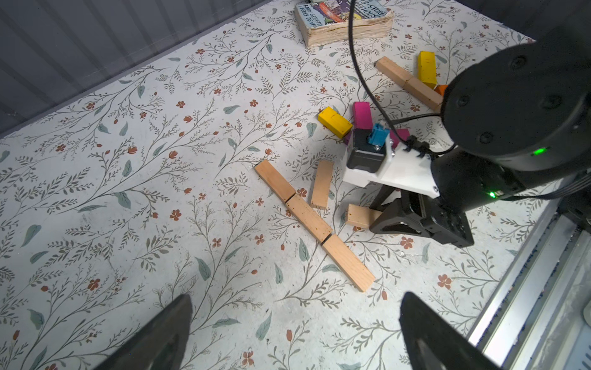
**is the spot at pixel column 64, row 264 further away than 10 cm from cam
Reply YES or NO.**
YES

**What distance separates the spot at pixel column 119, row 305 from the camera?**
Relative to the camera, the spot at pixel column 119, row 305 sits at a depth of 27.4 cm.

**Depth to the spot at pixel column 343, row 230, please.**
The spot at pixel column 343, row 230 sits 31.3 cm from the camera.

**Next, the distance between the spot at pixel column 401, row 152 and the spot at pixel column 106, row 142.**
The distance separating the spot at pixel column 401, row 152 and the spot at pixel column 106, row 142 is roughly 47.6 cm.

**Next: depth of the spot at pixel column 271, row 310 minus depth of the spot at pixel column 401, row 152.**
Along the optical axis, the spot at pixel column 271, row 310 is offset behind the spot at pixel column 401, row 152 by 4.9 cm.

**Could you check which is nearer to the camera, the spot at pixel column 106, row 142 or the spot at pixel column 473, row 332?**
Of the spot at pixel column 106, row 142 and the spot at pixel column 473, row 332, the one in front from the camera's view is the spot at pixel column 473, row 332.

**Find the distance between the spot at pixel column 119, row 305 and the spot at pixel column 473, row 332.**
Taking depth into account, the spot at pixel column 119, row 305 and the spot at pixel column 473, row 332 are 45.3 cm apart.

